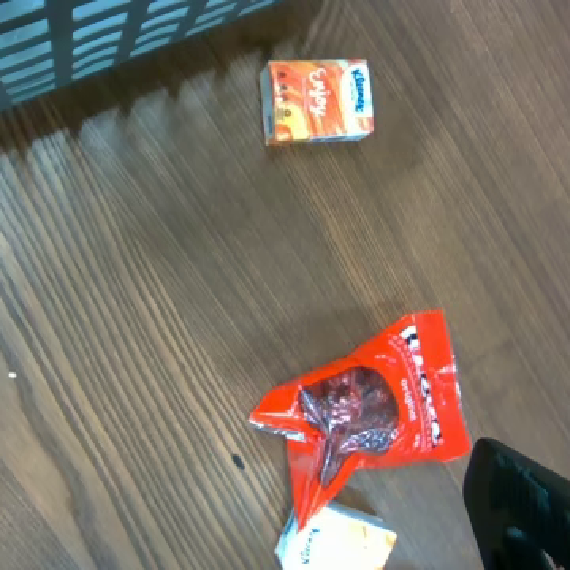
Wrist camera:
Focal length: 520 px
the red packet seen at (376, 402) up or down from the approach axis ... Down.
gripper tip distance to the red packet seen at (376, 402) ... 0.278 meters.
